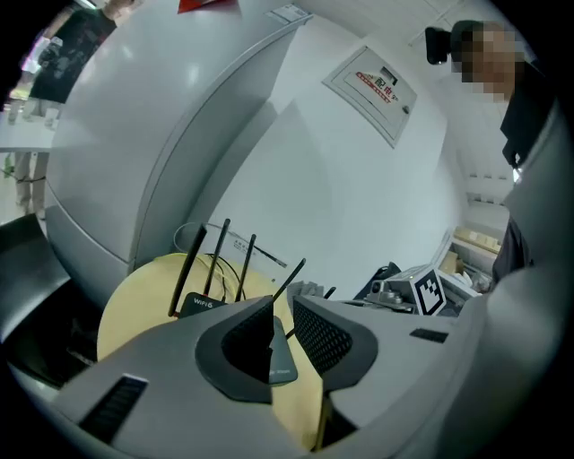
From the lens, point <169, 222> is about 46 centimetres away.
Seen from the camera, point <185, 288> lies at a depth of 29 centimetres.
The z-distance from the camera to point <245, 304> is 9 centimetres.
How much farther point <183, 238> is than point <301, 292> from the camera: 51 centimetres.
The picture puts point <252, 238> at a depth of 28 centimetres.
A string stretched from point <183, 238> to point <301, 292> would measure 80 centimetres.
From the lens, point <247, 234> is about 58 centimetres away.
